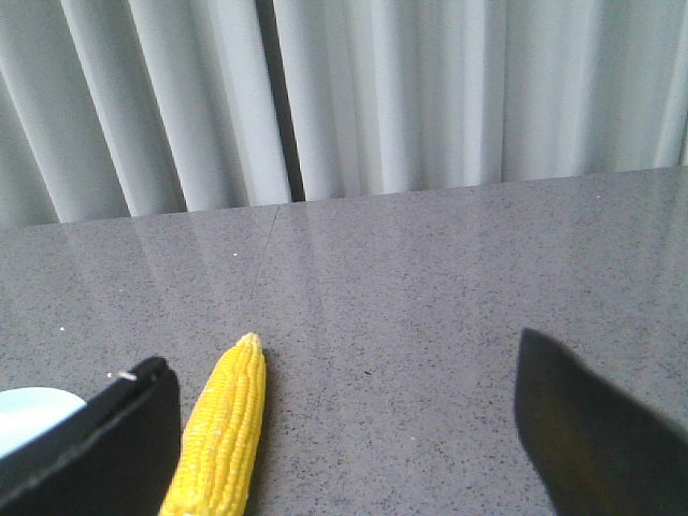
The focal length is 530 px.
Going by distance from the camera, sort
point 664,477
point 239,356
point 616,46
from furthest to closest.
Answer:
point 616,46, point 239,356, point 664,477

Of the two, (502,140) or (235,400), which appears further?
(502,140)

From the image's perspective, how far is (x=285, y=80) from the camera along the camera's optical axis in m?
0.71

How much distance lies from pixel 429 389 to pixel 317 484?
116 millimetres

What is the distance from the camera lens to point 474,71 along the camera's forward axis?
673 millimetres

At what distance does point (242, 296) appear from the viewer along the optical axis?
1.868 ft

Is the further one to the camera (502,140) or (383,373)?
(502,140)

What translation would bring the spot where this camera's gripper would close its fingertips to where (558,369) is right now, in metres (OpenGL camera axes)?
(0.038, 0.009, 0.017)

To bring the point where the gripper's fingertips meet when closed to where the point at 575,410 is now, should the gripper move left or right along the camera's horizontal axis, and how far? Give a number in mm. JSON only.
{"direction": "right", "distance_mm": 37}

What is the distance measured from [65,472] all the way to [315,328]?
1.434ft

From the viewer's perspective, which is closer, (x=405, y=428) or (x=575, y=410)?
(x=575, y=410)

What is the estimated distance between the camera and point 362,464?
0.37 metres

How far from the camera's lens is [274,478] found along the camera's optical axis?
0.37 meters

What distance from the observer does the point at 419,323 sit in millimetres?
496

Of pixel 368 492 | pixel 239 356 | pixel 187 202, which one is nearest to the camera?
pixel 368 492

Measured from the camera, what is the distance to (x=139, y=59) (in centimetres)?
70.9

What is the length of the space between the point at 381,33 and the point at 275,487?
0.53 metres

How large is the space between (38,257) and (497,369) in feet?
1.97

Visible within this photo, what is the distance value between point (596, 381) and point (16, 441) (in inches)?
18.10

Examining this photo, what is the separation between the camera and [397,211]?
0.70 metres

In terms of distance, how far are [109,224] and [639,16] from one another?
0.75m

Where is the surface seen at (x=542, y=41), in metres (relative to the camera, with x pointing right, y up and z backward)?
(0.252, 0.255, -0.667)

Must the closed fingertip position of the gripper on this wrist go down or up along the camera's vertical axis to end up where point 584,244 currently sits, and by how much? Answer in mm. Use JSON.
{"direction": "up", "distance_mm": 33}

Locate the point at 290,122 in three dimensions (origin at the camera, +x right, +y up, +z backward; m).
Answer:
(-0.070, 0.173, -0.741)

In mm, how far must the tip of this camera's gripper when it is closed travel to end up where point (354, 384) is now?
331

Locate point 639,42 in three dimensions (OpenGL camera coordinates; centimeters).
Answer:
(37.0, 25.2, -66.2)

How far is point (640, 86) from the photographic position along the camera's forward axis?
68.7 centimetres
